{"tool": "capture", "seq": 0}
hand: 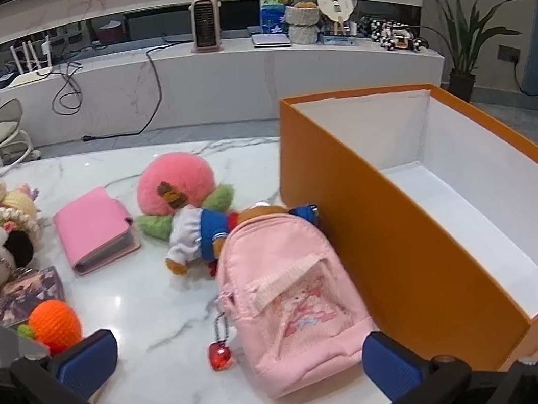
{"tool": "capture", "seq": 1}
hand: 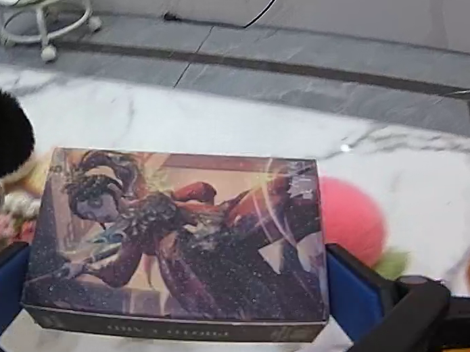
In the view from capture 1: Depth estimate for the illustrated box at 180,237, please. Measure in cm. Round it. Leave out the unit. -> 13
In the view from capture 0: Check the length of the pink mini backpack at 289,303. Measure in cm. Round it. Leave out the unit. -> 12
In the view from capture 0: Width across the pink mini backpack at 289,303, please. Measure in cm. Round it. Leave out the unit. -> 9
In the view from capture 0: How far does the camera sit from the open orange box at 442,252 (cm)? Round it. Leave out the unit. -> 20
